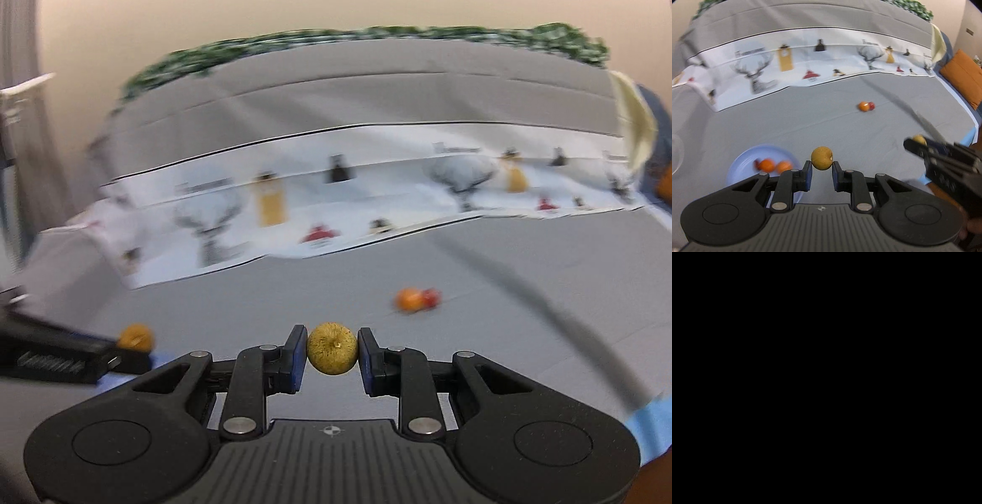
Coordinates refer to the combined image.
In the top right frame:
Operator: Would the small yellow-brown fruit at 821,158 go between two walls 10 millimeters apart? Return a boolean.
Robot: false
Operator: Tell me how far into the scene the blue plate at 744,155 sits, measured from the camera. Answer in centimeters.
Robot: roughly 33.3 centimeters
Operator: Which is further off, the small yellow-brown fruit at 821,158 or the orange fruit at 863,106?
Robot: the orange fruit
